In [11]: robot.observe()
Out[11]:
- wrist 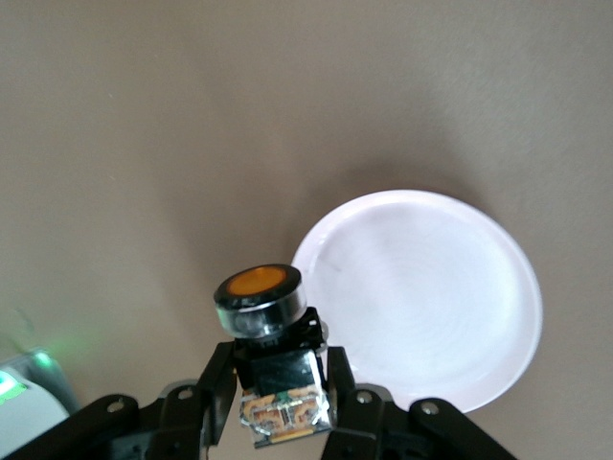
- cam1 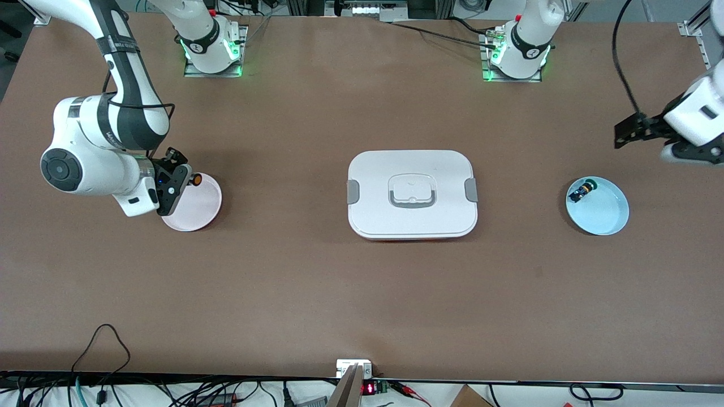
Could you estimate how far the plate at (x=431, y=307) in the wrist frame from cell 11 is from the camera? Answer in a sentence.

Relative to the camera, the plate at (x=431, y=307) in the wrist frame from cell 11 sits at a depth of 288 millimeters.

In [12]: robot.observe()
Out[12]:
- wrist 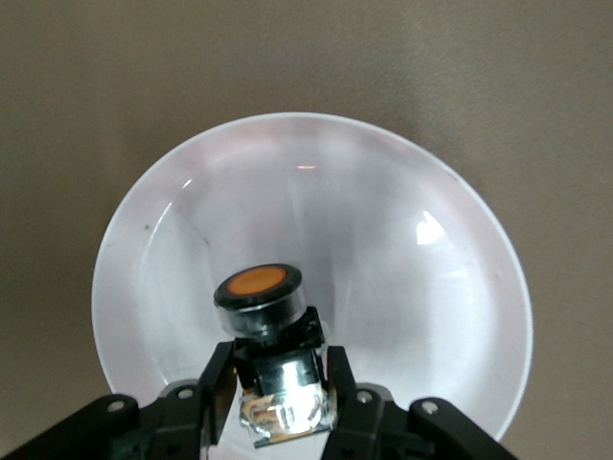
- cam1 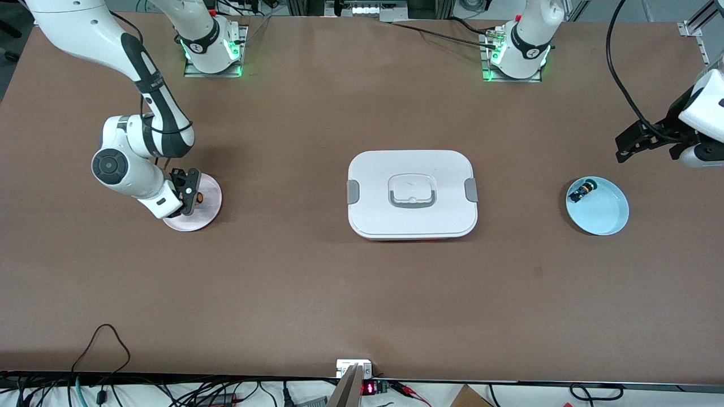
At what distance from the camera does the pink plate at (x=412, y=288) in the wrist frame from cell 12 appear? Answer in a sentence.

The depth of the pink plate at (x=412, y=288) in the wrist frame from cell 12 is 159 millimeters.

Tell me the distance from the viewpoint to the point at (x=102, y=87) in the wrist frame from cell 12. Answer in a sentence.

The camera sees the point at (x=102, y=87) in the wrist frame from cell 12 at a depth of 164 millimeters.

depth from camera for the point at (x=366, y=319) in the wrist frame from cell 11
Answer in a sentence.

The point at (x=366, y=319) in the wrist frame from cell 11 lies at roughly 307 millimeters from the camera.

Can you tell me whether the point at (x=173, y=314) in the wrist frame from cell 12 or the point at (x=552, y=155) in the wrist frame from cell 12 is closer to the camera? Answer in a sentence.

Between the point at (x=173, y=314) in the wrist frame from cell 12 and the point at (x=552, y=155) in the wrist frame from cell 12, the one more in the foreground is the point at (x=552, y=155) in the wrist frame from cell 12.

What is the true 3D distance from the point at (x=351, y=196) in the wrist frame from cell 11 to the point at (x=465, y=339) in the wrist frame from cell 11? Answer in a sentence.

The point at (x=351, y=196) in the wrist frame from cell 11 and the point at (x=465, y=339) in the wrist frame from cell 11 are 141 millimeters apart.

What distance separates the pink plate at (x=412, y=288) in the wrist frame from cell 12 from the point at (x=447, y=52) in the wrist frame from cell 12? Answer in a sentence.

A string stretched from the pink plate at (x=412, y=288) in the wrist frame from cell 12 to the point at (x=447, y=52) in the wrist frame from cell 12 would measure 96 millimeters.

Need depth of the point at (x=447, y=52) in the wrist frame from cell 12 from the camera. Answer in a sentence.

The point at (x=447, y=52) in the wrist frame from cell 12 lies at roughly 142 millimeters from the camera.

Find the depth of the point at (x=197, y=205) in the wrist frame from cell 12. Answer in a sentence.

Seen from the camera, the point at (x=197, y=205) in the wrist frame from cell 12 lies at a depth of 162 millimeters.

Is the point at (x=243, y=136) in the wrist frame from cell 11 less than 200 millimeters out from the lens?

no

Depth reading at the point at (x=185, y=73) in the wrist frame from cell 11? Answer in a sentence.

Seen from the camera, the point at (x=185, y=73) in the wrist frame from cell 11 lies at a depth of 317 millimeters.

